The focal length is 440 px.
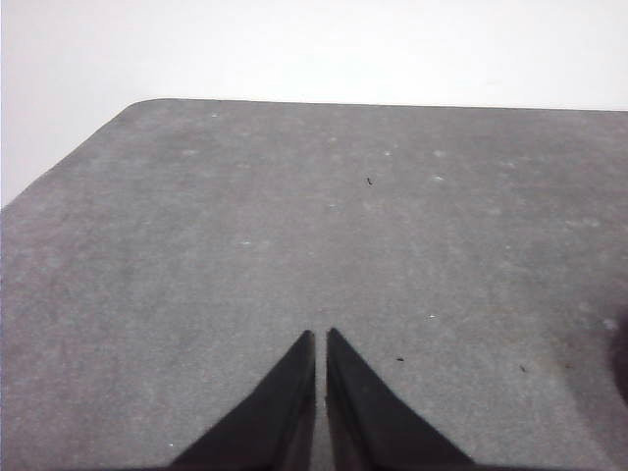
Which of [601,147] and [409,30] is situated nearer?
[601,147]

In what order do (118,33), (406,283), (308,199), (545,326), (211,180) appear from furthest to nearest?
(118,33) → (211,180) → (308,199) → (406,283) → (545,326)

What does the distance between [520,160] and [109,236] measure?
0.46m

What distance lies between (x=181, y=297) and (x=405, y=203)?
234 millimetres

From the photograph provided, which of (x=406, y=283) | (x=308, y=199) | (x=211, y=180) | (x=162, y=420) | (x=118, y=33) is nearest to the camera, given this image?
(x=162, y=420)

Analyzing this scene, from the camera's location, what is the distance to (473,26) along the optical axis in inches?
25.39

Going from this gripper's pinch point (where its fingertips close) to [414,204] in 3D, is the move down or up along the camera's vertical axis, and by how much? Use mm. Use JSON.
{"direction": "up", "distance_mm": 61}

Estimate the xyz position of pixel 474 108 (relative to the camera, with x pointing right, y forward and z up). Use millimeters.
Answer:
(242, 707, 202)

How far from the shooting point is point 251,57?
666 mm

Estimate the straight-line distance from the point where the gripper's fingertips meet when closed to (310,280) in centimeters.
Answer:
21.4

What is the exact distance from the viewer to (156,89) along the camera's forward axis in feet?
2.27

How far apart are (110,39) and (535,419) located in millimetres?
700

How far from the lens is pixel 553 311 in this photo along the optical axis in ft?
1.03

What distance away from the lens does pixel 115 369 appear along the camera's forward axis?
26.2 centimetres

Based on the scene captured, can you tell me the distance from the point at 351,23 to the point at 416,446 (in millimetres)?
664

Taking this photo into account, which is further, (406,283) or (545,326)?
(406,283)

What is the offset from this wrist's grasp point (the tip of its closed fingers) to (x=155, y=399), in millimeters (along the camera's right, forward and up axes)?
(-92, 123, -60)

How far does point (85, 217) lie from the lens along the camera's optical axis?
15.91 inches

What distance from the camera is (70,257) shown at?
35.3 centimetres

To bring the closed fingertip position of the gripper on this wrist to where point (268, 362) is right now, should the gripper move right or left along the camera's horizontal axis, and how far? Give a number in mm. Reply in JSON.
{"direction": "left", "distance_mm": 33}

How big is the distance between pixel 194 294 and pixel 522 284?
244mm

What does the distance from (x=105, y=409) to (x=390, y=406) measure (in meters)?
0.21

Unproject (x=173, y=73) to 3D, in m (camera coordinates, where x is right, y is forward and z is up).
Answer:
(-0.224, 0.677, 0.247)

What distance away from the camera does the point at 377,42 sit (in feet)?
2.15

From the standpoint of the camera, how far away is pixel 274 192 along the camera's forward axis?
0.45 m

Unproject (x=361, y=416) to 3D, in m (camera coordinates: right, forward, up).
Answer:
(0.007, 0.079, -0.032)

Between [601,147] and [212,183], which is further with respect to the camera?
[601,147]
